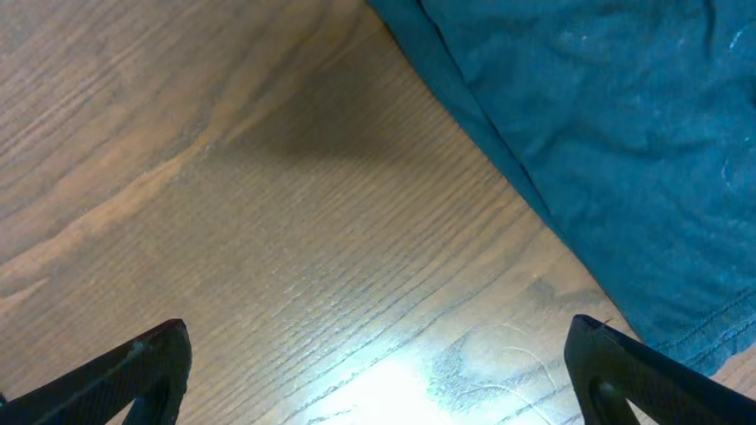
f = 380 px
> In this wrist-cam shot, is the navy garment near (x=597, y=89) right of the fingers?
yep
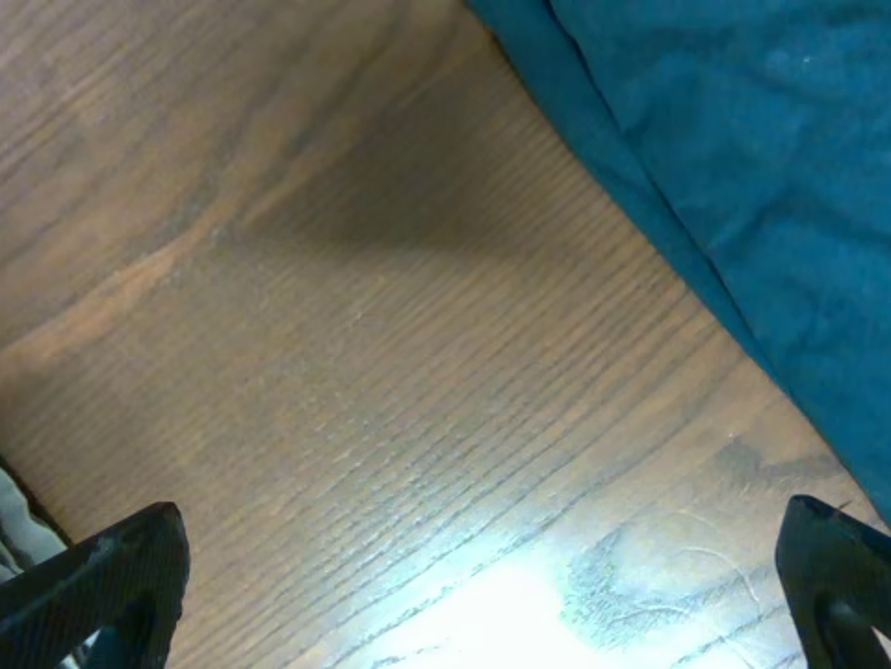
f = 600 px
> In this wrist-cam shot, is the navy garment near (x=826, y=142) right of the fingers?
yep
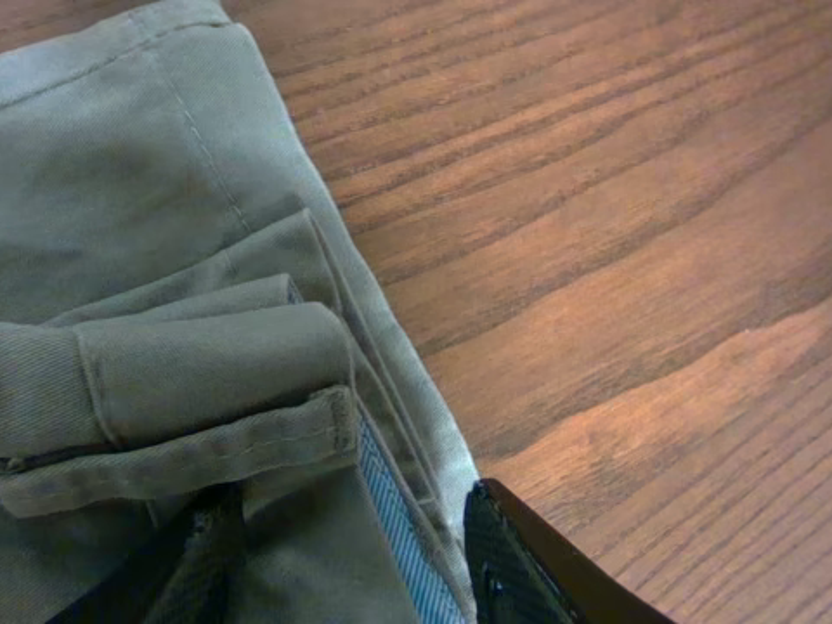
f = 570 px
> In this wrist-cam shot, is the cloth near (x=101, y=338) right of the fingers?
nope
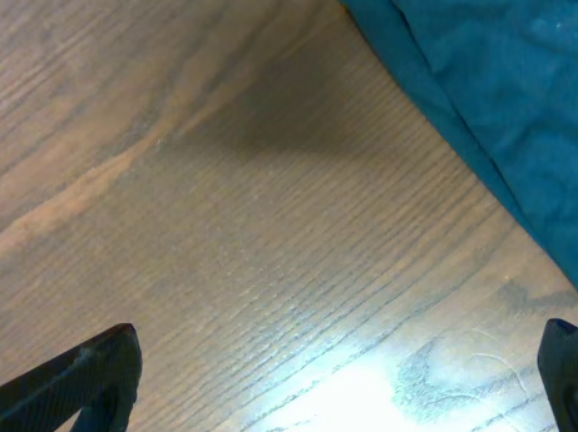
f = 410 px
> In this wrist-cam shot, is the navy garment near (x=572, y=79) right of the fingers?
yep
